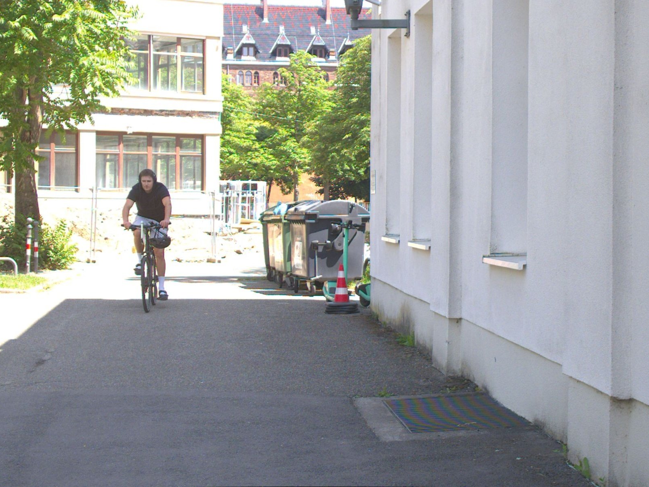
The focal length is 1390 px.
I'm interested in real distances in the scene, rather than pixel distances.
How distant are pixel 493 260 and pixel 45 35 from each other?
17072mm

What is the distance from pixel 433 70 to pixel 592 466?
7139mm

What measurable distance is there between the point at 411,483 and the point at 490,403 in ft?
9.22

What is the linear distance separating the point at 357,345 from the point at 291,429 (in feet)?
16.0

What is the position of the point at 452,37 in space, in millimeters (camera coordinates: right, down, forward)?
(1067, -1706, 11601)

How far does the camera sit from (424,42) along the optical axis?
13732mm

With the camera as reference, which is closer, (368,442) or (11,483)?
(11,483)

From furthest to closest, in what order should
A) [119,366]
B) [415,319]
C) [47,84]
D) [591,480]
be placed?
[47,84] > [415,319] > [119,366] > [591,480]

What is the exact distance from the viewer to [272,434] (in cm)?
888

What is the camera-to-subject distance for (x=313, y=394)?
1070 centimetres

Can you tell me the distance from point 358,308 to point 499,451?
9434mm

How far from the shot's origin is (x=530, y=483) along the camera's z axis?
719 cm

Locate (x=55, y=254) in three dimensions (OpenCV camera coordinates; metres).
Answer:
(-5.55, 0.23, 28.64)

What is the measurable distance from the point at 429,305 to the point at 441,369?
1.45 metres

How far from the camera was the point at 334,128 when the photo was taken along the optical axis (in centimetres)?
7057

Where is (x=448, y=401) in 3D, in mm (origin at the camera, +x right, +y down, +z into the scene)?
(908, 1148, 10162)

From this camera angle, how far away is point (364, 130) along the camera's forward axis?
69.9 meters

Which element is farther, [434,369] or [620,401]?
[434,369]

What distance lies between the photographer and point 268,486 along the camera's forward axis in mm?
7296

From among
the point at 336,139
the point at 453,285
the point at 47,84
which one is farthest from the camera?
the point at 336,139

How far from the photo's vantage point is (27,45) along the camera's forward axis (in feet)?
84.9

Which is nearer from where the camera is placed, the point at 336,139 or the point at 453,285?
the point at 453,285

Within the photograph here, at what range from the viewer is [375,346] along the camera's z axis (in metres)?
13.9
